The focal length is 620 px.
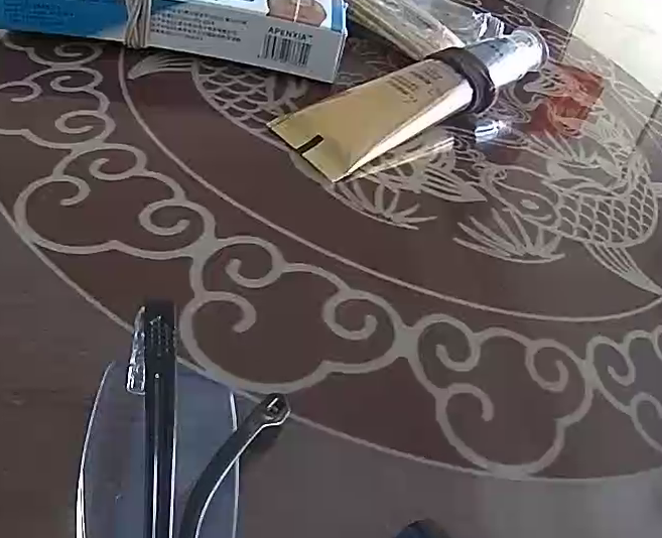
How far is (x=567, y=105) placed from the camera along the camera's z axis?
286 millimetres

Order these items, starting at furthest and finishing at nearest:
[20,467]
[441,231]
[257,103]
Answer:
[257,103] > [441,231] > [20,467]

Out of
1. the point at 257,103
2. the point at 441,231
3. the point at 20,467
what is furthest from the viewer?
the point at 257,103

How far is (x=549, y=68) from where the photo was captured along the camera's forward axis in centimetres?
31.3

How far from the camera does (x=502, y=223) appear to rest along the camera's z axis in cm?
20.3

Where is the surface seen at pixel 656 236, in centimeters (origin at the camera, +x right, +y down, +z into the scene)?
(13.6, -1.7, 23.1)

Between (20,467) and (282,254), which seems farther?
(282,254)

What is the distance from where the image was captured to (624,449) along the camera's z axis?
155mm

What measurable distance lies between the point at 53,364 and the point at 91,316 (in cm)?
1.6

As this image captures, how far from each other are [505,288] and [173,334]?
0.099 meters

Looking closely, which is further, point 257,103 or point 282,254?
point 257,103

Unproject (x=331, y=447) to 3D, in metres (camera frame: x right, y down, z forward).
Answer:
(0.001, 0.039, 0.133)

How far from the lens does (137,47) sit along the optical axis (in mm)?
229

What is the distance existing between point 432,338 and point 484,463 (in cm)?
3.6

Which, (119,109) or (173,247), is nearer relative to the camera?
(173,247)

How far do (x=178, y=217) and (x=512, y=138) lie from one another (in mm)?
146

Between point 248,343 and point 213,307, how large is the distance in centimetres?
1.3

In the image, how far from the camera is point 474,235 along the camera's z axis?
0.195m

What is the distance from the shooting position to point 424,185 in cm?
20.5

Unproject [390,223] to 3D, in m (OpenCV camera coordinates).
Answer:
(0.018, -0.014, 0.187)

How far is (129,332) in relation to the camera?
0.455ft

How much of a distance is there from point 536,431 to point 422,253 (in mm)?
60

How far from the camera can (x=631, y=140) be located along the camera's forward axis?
284 mm
